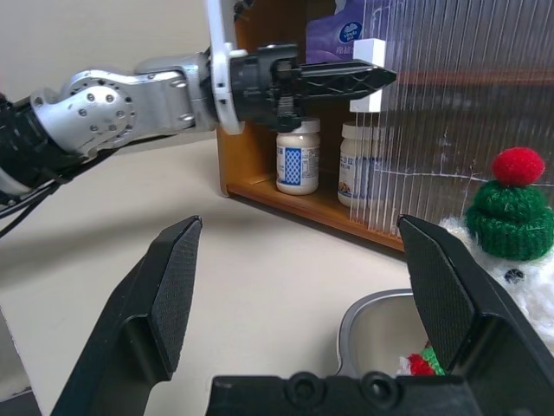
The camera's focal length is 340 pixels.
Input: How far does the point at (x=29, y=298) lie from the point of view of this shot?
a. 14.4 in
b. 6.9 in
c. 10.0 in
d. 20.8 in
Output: c
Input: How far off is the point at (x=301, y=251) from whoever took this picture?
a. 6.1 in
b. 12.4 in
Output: b
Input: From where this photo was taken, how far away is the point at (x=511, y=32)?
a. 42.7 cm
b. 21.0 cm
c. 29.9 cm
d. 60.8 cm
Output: b
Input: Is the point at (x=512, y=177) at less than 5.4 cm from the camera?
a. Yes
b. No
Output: b
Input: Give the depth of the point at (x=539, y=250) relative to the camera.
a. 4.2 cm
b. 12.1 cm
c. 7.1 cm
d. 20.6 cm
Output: b
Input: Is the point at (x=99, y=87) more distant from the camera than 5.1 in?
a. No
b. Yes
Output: b
